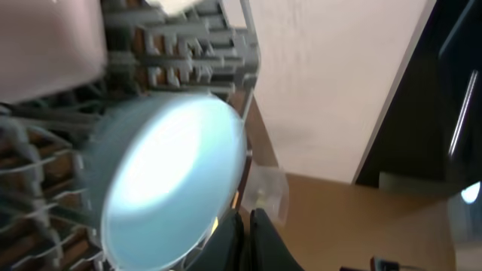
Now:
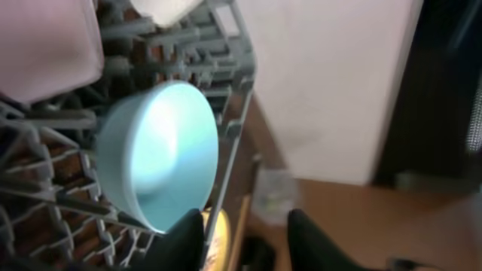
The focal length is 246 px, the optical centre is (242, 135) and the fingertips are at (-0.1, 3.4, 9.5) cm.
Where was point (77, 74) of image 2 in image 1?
[78, 73]
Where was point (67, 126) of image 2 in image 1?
[59, 126]
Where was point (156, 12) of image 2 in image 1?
[165, 2]
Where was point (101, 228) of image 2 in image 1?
[91, 233]
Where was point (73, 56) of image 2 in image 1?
[75, 54]
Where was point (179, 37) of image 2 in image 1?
[185, 28]
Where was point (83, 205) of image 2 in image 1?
[72, 214]
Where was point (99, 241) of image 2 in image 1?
[89, 246]
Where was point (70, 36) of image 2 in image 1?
[73, 30]
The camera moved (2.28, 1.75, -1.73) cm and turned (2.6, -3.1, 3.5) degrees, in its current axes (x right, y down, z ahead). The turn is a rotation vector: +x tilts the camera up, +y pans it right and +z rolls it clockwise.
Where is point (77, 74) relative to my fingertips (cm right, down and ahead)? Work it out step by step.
In image 1: (78, 73)
Lens distortion: small
Without the rotation = (78, 73) rotated by (-2.6, 3.1, -3.5) degrees = (95, 96)
Parallax in y = 96 - 74 = 22 px
Pixels from centre = 96 - 135 = -39 px
Depth = (focal length · move down - pixels from centre · move ahead) / parallax = (246 · 1.75 - (-39) · (-1.73)) / 22 = (430.5 - 67.47) / 22 = 363.03 / 22 = 16.5 cm
Right of the camera ≈ -11.3 cm
Down from the camera ≈ -4.2 cm
Offset = (right, down, depth) - fingertips = (-11.3, -4.2, 16.5) - (-0.1, 3.4, 9.5) = (-11.2, -7.6, 7.0) cm
Would closing now pinch that exact spot? no
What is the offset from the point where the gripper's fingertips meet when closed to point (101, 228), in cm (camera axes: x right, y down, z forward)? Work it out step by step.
In image 1: (91, 233)
Lens distortion: small
Without the rotation = (91, 233) rotated by (-2.6, 3.1, -3.5) degrees = (112, 252)
Parallax in y = 252 - 228 = 24 px
Pixels from centre = 252 - 135 = 117 px
Depth = (focal length · move down - pixels from centre · move ahead) / parallax = (246 · 1.75 - 117 · (-1.73)) / 24 = (430.5 - (-202.41)) / 24 = 632.91 / 24 = 26.4 cm
Right of the camera ≈ -15.5 cm
Down from the camera ≈ 10.1 cm
Offset = (right, down, depth) - fingertips = (-15.5, 10.1, 26.4) - (-0.1, 3.4, 9.5) = (-15.4, 6.7, 16.9) cm
Would closing now pinch that exact spot? no
